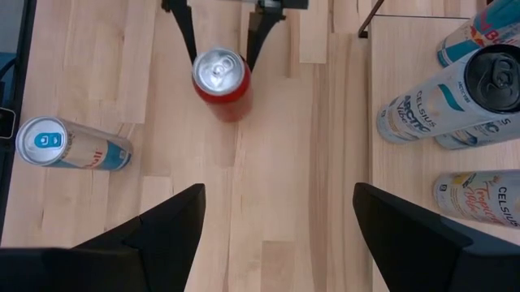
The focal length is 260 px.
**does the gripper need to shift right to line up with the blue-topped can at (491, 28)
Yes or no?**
yes

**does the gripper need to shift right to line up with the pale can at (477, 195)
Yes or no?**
yes

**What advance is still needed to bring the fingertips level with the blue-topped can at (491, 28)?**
Roughly 20.1 centimeters ahead of the tips.

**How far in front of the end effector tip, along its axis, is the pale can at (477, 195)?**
13.5 centimeters ahead.

